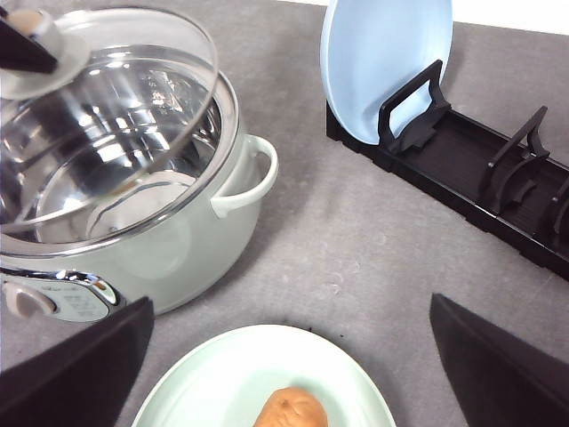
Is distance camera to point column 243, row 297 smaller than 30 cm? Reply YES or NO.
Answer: NO
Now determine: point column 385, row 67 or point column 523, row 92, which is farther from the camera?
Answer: Checking point column 385, row 67 against point column 523, row 92, the farther from the camera turns out to be point column 523, row 92.
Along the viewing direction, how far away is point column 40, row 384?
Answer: In this image, the depth of point column 40, row 384 is roughly 8 cm.
